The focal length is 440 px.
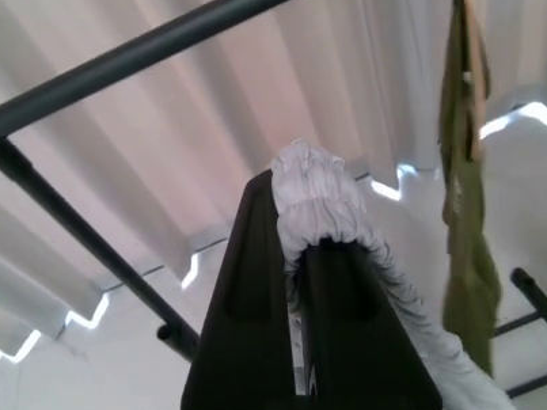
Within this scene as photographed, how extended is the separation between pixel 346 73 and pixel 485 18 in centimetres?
42.2

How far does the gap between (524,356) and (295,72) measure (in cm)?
95.7

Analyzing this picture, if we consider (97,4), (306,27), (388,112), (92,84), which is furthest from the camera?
(388,112)

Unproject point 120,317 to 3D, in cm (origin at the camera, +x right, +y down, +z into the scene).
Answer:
(-58.0, 42.3, 163.0)

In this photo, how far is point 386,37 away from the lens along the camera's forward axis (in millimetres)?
1220

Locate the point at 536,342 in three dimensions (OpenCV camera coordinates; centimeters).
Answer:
(66.9, 35.1, 116.2)

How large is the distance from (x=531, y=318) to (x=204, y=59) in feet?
3.593

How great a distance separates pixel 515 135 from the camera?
1.588 meters

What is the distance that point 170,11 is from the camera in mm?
1011

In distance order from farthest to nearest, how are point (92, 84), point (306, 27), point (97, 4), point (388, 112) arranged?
point (388, 112)
point (306, 27)
point (97, 4)
point (92, 84)

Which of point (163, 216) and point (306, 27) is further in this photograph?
point (163, 216)

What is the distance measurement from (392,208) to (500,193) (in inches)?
13.17

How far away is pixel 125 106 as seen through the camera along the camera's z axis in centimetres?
117.5

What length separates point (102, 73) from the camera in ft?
1.129

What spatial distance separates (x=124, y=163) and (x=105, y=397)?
0.787 metres

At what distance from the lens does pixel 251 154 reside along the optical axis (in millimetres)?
1380

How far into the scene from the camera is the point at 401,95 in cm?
136.1

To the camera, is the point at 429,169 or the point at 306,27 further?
the point at 429,169

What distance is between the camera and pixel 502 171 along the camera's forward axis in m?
1.505

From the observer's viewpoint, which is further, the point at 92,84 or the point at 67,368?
the point at 67,368

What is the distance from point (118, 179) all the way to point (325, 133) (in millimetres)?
669

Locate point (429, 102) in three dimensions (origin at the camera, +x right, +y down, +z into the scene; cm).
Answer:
(46.9, -31.0, 134.8)

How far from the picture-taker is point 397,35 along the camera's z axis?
121.6cm
